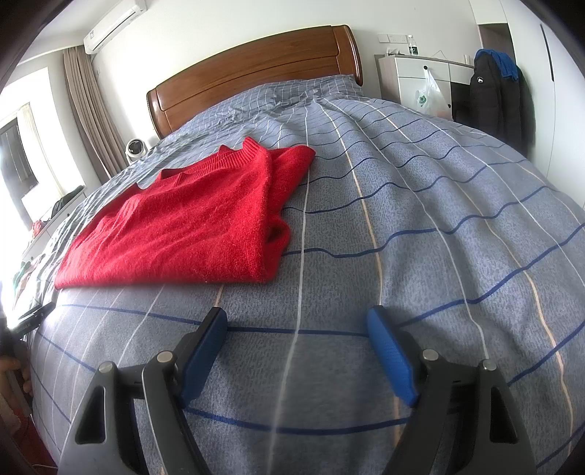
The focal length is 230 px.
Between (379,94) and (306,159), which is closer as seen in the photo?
(306,159)

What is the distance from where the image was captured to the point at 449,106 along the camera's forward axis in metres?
0.981

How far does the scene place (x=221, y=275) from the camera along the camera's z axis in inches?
4.92

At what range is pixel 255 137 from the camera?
1.322 ft

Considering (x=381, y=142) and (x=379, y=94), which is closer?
(x=381, y=142)

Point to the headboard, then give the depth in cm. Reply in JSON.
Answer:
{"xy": [256, 73], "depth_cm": 121.0}

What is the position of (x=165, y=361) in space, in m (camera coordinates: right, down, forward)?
(-0.046, 0.039, 0.063)

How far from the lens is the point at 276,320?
10.1 centimetres

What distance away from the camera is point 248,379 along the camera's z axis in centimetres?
8.2

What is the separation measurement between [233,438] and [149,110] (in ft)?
7.415

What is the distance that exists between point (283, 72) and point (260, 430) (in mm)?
1728

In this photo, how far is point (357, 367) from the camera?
0.078 meters

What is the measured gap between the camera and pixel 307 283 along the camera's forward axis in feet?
0.372

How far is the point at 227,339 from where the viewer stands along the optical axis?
0.326ft

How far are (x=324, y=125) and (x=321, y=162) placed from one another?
0.161 meters

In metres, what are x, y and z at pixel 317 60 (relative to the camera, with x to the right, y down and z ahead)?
(0.152, -1.316, 1.141)

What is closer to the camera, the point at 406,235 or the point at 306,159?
the point at 406,235

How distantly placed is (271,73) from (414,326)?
1.706 metres
